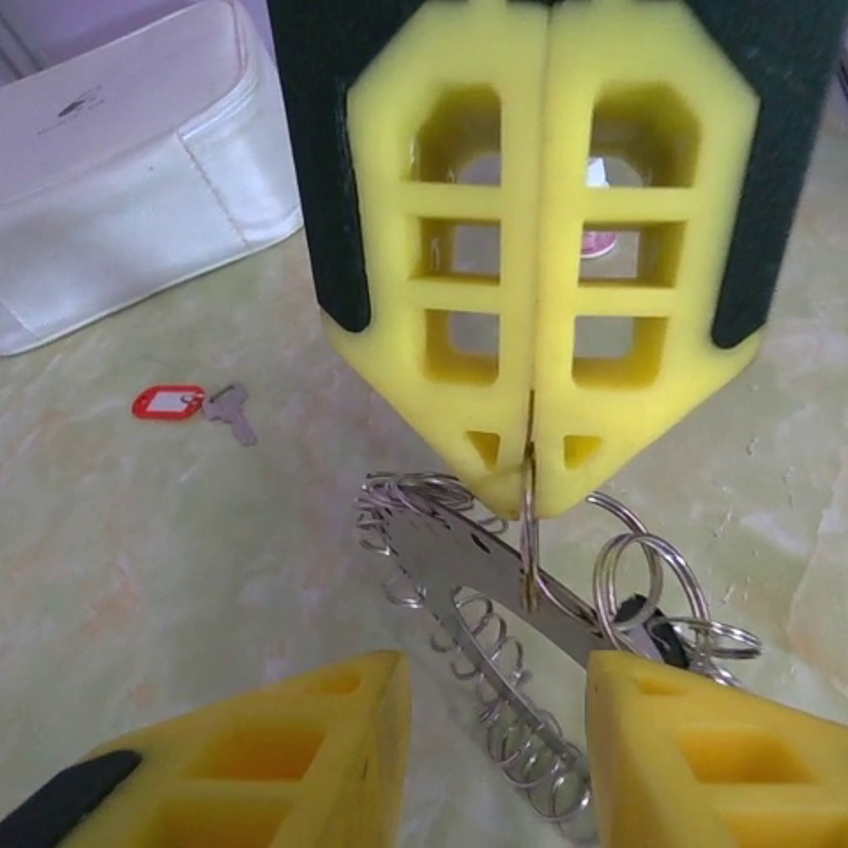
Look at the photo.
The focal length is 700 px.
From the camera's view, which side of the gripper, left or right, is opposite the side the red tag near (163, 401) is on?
right
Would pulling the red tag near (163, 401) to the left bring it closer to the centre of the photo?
no
